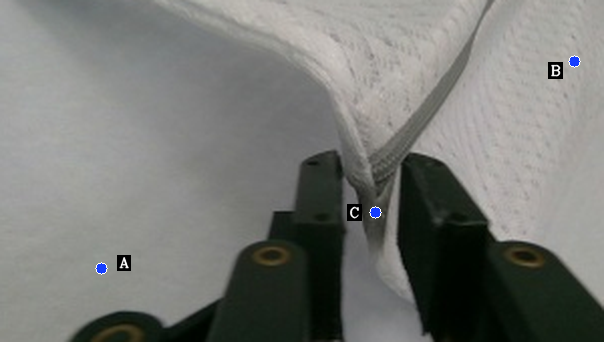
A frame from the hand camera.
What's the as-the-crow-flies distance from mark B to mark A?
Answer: Around 199 mm
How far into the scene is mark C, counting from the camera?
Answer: Around 105 mm
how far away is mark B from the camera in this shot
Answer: Around 186 mm
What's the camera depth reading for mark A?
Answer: Around 104 mm
